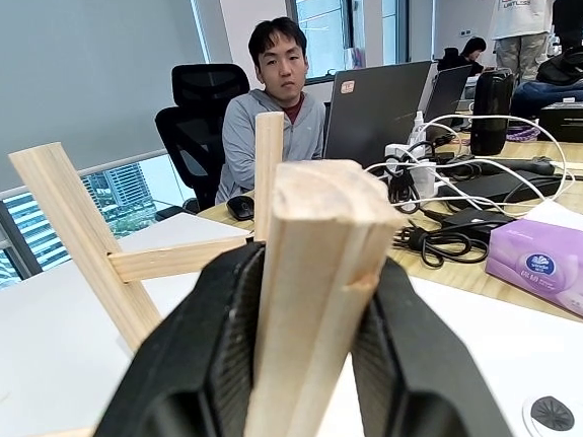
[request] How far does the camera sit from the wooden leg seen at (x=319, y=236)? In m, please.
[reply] 0.061
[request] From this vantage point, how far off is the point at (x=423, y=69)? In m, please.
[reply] 0.696
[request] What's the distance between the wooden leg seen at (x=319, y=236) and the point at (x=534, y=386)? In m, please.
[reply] 0.255
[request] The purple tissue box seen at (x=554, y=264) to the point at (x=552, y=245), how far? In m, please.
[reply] 0.019
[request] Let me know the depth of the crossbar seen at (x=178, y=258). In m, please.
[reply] 0.197
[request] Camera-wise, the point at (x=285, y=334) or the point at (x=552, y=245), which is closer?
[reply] point at (x=285, y=334)
